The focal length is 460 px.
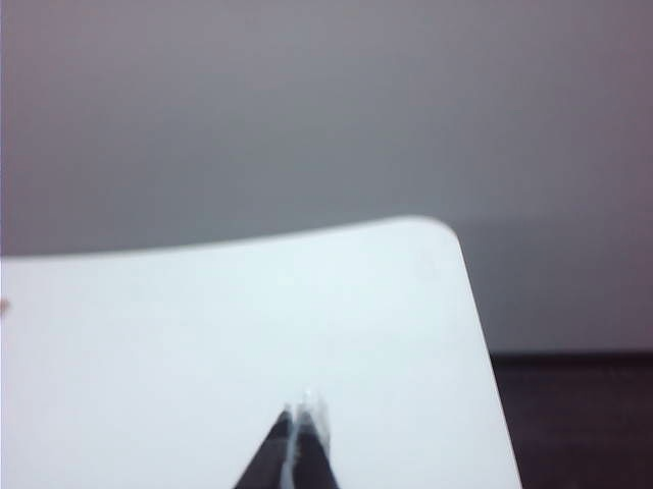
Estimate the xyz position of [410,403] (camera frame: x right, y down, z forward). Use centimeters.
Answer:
(5.3, 10.9, 31.6)

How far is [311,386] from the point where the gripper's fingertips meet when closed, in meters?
0.253

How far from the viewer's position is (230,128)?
31.22 inches

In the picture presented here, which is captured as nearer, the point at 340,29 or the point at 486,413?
the point at 486,413

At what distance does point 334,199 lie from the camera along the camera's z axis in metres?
0.854

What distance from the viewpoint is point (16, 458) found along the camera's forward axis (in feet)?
1.057

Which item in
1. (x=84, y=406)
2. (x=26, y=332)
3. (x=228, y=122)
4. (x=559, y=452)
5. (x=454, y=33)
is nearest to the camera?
(x=84, y=406)

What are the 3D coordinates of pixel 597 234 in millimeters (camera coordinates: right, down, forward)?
(482, -15, 849)

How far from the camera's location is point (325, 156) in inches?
31.75

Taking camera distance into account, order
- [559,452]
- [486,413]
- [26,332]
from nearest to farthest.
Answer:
[486,413]
[26,332]
[559,452]

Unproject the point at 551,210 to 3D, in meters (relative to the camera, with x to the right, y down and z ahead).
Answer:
(0.389, -0.058, 0.827)

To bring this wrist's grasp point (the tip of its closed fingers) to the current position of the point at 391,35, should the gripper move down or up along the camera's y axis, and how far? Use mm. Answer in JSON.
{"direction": "up", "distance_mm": 343}

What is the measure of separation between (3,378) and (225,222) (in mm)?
549

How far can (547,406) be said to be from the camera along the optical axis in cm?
107.2

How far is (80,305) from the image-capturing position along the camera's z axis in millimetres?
450

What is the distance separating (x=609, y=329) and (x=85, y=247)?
3.655ft

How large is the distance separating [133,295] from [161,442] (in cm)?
17.6

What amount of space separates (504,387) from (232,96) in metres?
0.902

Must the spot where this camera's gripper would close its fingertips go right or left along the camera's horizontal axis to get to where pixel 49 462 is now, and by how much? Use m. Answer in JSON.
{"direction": "left", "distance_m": 0.185}

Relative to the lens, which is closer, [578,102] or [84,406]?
[84,406]

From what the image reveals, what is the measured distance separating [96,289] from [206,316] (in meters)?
0.136

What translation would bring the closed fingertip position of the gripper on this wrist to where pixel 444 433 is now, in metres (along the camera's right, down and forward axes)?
(0.080, 0.084, 0.199)

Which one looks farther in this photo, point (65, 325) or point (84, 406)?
point (65, 325)

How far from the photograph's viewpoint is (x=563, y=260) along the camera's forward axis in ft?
2.911

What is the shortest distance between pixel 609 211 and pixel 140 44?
829 millimetres

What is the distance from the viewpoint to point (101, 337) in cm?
41.1

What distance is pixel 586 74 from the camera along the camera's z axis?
69.1 cm
